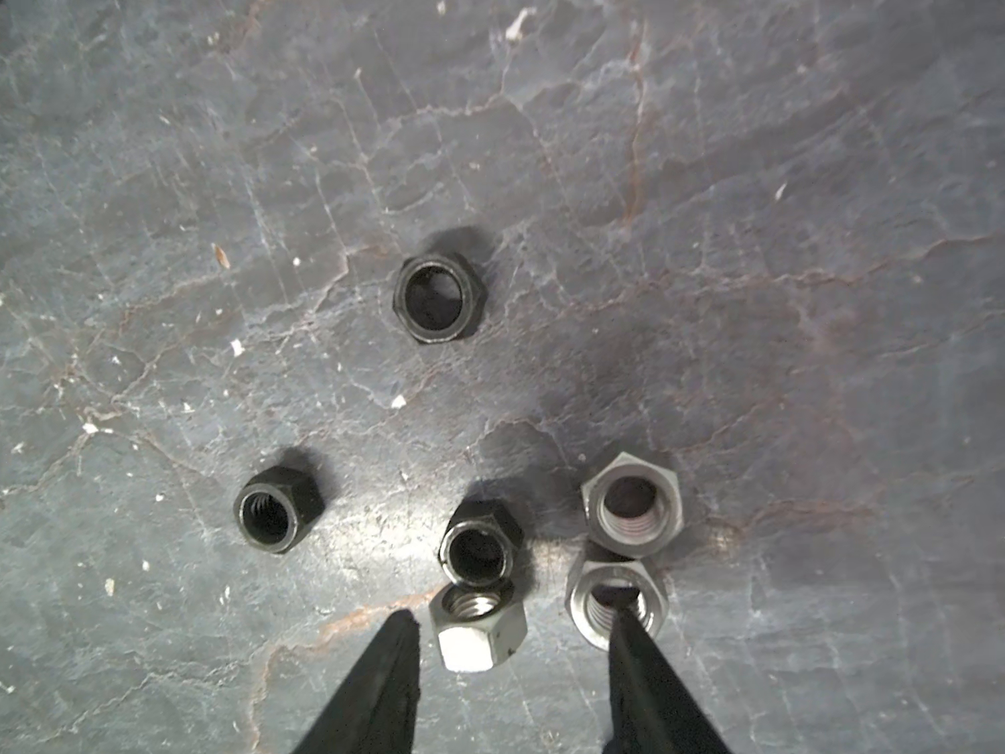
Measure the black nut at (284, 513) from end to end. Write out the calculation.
True size ≈ 2.1 cm
Edge pixels: (251, 480), (304, 533)
Size in the image = sqrt((304 - 251)^2 + (533 - 480)^2) = 75 px
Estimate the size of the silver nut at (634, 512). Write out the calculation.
True size ≈ 2.5 cm
Edge pixels: (621, 452), (644, 556)
Size in the image = sqrt((644 - 621)^2 + (556 - 452)^2) = 107 px
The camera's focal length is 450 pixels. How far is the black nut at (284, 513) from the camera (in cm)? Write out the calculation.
Distance = focal length * true size / size in the image = 450 * 2.1 / 75 = 12.6 cm
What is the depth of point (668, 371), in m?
0.116
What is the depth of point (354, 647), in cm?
14.6
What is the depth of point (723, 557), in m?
0.121
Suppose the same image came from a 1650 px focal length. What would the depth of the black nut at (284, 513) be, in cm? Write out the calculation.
Distance = focal length * true size / size in the image = 1650 * 2.1 / 75 = 46.2 cm
